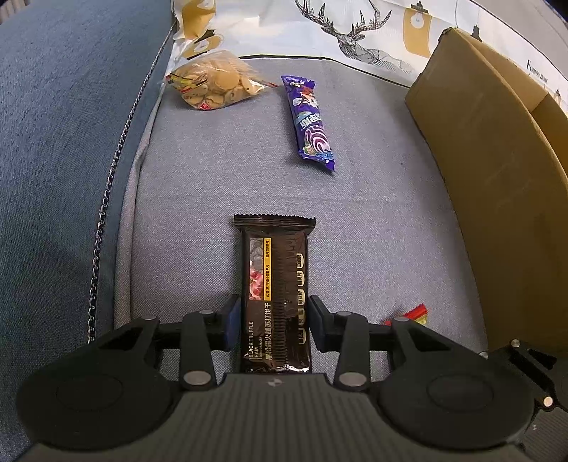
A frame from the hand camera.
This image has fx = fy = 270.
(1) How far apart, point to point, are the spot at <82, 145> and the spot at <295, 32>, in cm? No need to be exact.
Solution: 37 cm
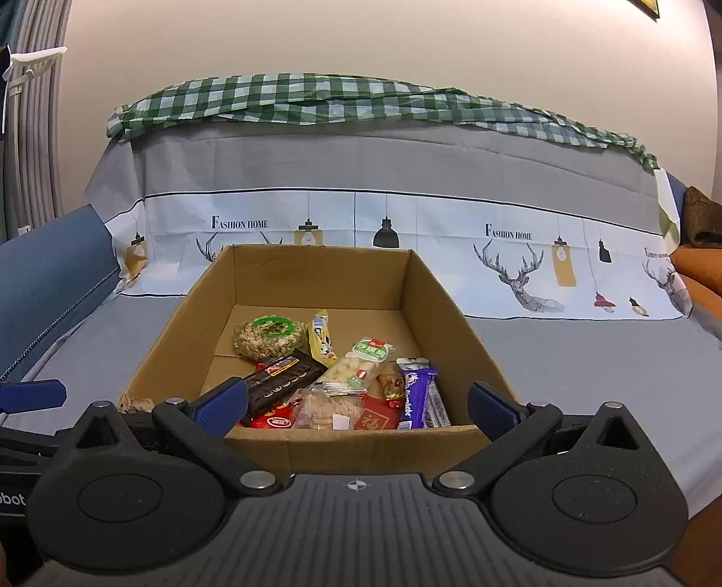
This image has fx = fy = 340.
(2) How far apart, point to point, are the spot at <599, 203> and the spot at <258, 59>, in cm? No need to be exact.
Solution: 104 cm
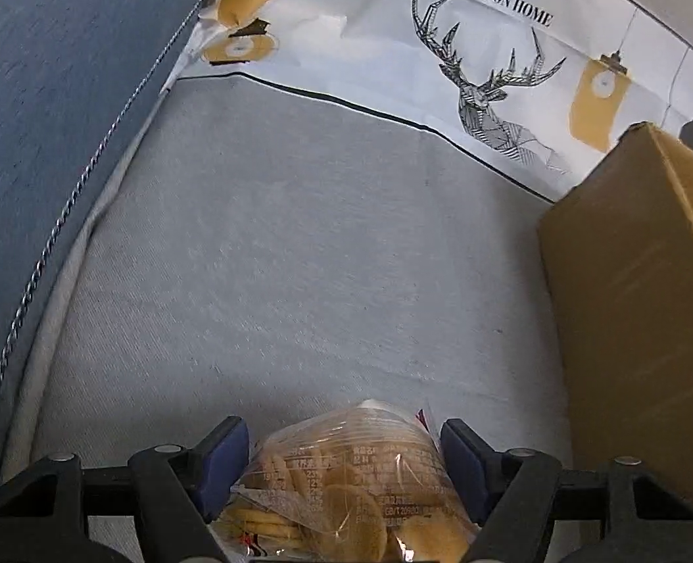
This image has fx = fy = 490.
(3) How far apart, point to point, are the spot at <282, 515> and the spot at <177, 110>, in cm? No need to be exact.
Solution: 30 cm
